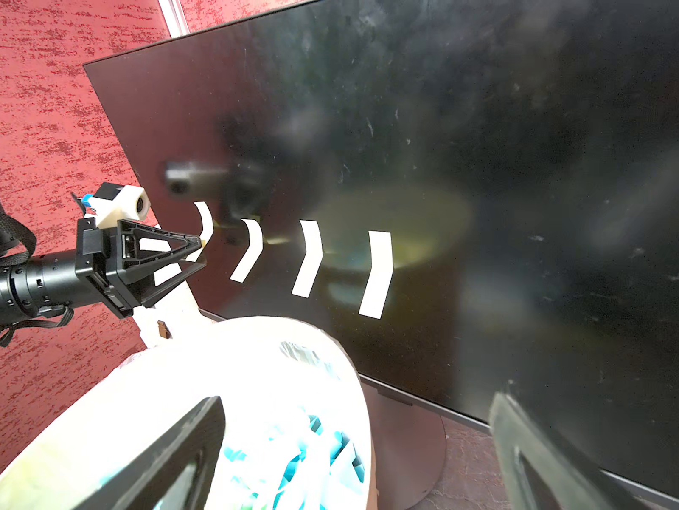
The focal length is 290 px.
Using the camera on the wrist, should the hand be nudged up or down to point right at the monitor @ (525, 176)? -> up
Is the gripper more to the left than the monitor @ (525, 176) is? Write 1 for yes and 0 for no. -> 1
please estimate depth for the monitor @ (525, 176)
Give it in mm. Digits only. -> 172
